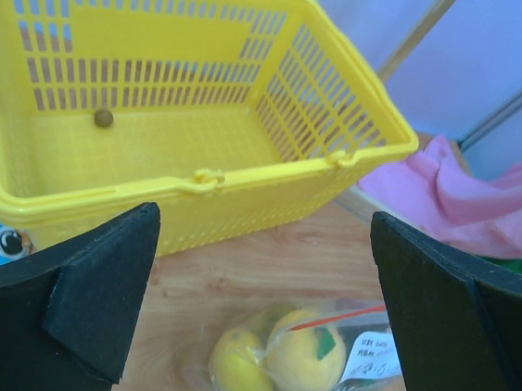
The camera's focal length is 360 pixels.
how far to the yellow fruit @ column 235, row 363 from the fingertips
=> The distance separating the yellow fruit @ column 235, row 363 from the fingertips is 25.1 cm.
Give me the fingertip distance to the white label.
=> The gap between the jaw tips and the white label is about 28.2 cm.
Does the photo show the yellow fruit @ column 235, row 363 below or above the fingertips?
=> In the photo, the yellow fruit @ column 235, row 363 is below the fingertips.
